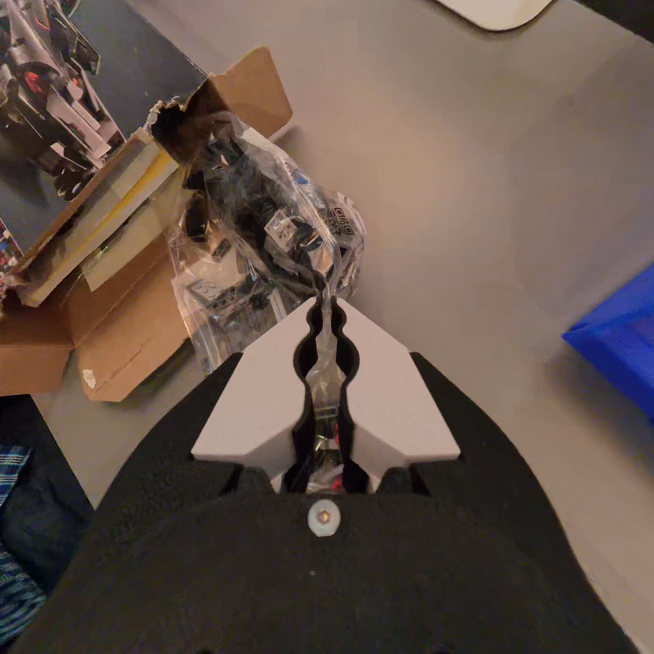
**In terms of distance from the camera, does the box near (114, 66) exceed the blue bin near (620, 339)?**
Yep

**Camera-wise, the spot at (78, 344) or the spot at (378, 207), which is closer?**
That's the spot at (378, 207).

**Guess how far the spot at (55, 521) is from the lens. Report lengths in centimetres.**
Close to 30.1 cm.

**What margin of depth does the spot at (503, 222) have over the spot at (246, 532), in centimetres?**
15.4 cm more distance.

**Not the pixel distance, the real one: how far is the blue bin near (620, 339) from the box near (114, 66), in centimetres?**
roughly 37.4 cm

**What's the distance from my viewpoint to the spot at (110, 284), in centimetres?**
Somewhere near 27.3 cm.

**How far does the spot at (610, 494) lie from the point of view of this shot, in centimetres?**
It's about 17.2 cm away.

